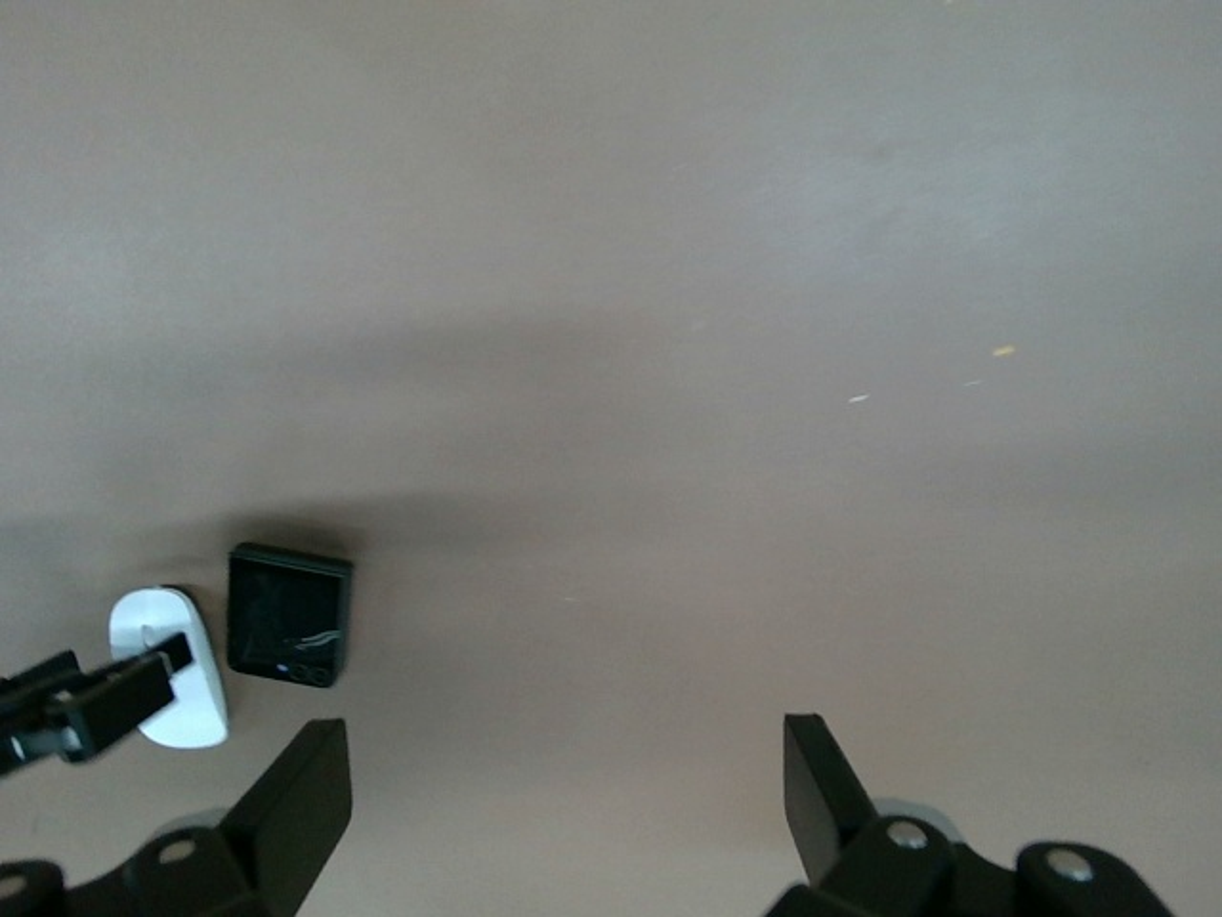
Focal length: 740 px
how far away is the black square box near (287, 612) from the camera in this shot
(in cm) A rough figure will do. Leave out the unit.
44
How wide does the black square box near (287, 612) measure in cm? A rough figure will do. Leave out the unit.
7
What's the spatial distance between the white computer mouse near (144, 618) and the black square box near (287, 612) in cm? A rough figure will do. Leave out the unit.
9
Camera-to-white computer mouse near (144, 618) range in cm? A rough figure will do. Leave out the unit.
45
